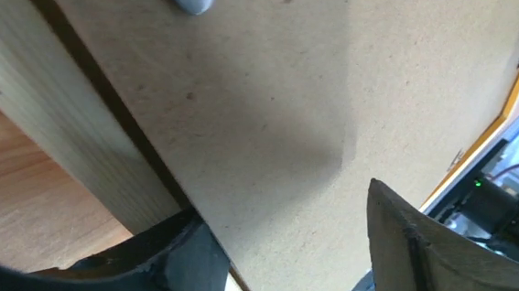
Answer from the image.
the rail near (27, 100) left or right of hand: left
